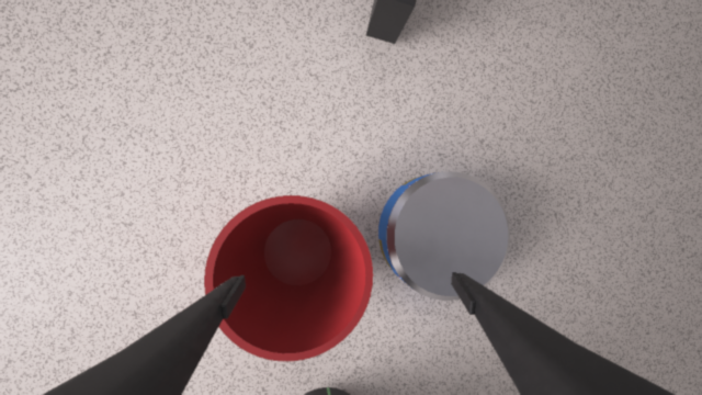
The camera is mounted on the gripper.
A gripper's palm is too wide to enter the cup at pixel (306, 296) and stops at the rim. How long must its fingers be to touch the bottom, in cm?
7.1
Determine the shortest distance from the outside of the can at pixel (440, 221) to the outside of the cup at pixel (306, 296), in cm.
2.4
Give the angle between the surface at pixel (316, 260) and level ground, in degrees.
0
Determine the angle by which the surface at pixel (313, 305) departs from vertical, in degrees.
13
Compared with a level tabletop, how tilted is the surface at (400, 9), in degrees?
90
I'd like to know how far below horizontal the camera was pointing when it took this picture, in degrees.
83
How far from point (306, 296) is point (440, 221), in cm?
10.0
